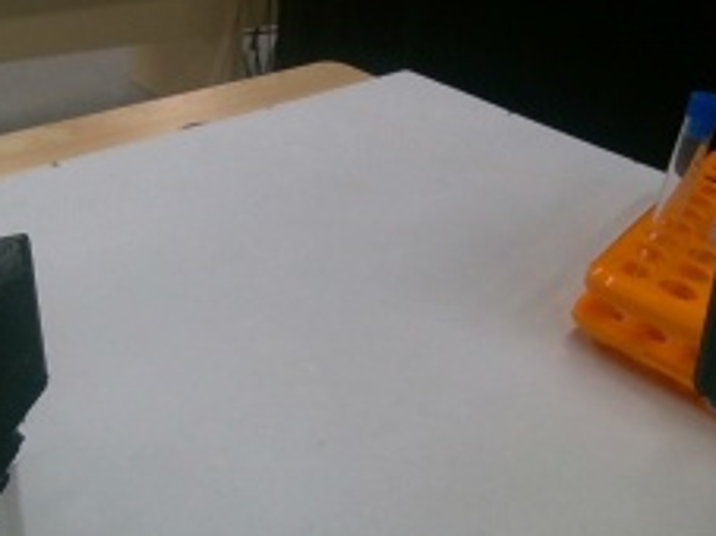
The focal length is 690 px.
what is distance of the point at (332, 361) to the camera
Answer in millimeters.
It's 333 mm away.
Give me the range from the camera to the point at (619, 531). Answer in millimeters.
Close to 281 mm.
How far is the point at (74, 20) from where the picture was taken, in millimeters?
Close to 1582 mm.
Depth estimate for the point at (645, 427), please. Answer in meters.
Maybe 0.332 m.
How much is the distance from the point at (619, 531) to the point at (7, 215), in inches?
That's roughly 13.9 in.
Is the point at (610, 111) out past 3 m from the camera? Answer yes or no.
No.
